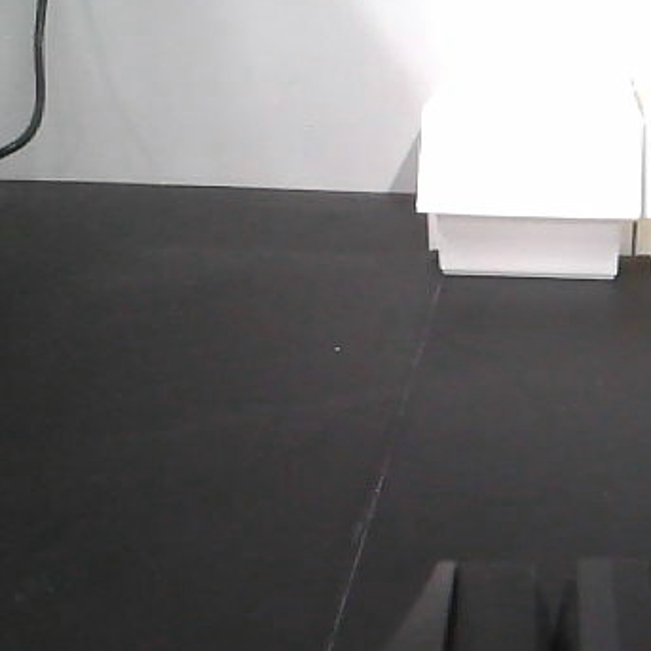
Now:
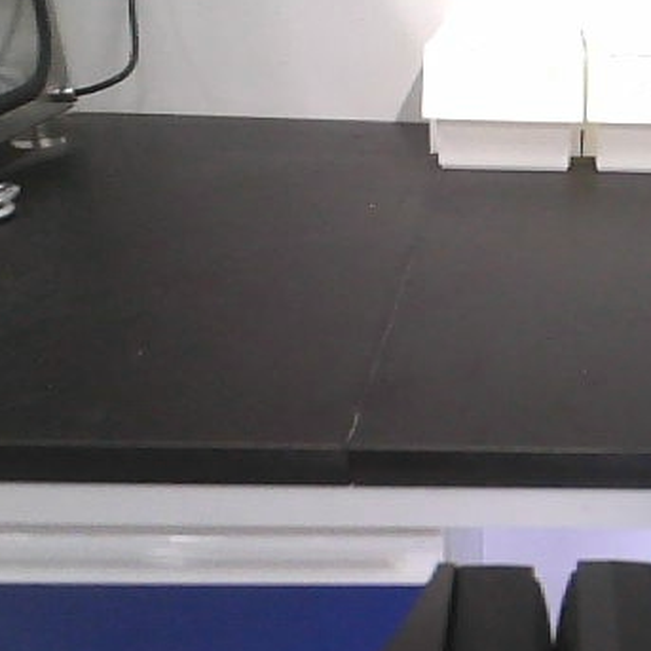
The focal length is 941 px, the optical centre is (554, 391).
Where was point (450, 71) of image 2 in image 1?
[456, 146]
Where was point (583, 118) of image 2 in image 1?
[640, 213]
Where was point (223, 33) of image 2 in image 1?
[164, 81]
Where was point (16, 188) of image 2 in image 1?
out of view
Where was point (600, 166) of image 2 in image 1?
out of view
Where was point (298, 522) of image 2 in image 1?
out of view
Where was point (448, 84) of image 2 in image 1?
[453, 165]
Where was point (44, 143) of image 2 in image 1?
out of view
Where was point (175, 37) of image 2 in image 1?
[103, 85]
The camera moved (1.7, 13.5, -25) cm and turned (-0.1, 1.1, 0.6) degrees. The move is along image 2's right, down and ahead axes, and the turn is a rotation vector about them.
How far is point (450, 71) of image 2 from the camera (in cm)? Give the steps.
In image 1: (456, 146)
Lens distortion: small
With the camera's turn undone = (456, 146) rotated by (0.1, -1.1, -0.6) degrees = (435, 145)
Shift in y = 145 - 71 = 74 px
Pixels from centre = 145 - 391 = -246 px
Depth = (focal length * move down - pixels from centre * move ahead) / shift = (941 * 13.5 - (-246) * (-25)) / 74 = (12703.5 - 6150) / 74 = 6553.5 / 74 = 88.6 cm
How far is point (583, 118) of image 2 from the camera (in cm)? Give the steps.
In image 1: (640, 213)
Lens distortion: small
With the camera's turn undone = (640, 213) rotated by (0.1, -1.1, -0.6) degrees = (620, 211)
Shift in y = 211 - 118 = 93 px
Pixels from centre = 211 - 391 = -180 px
Depth = (focal length * move down - pixels from centre * move ahead) / shift = (941 * 13.5 - (-180) * (-25)) / 93 = (12703.5 - 4500) / 93 = 8203.5 / 93 = 88.2 cm
